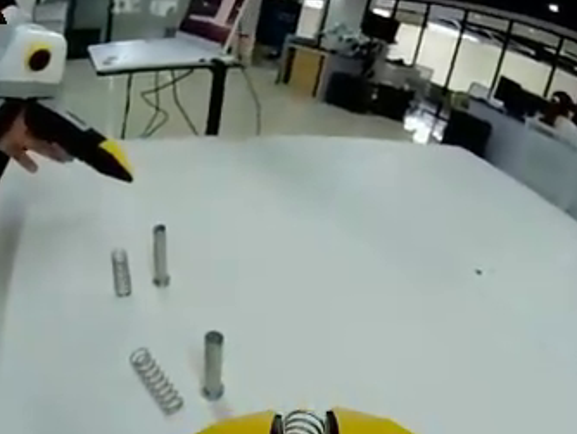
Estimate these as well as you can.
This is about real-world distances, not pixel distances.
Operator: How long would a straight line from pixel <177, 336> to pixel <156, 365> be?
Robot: 3.4 cm.
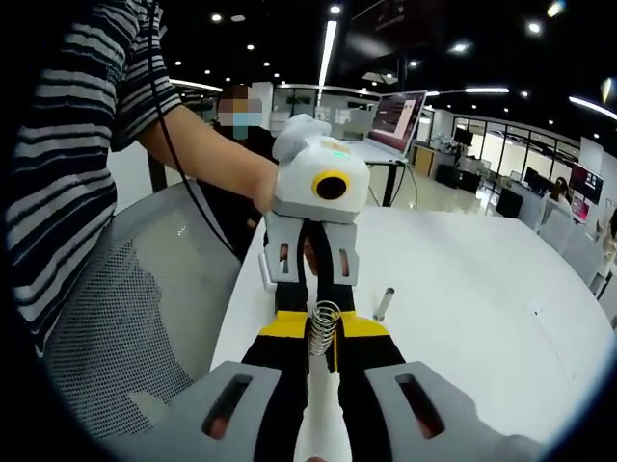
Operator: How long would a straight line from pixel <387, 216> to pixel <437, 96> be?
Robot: 586.6 cm.
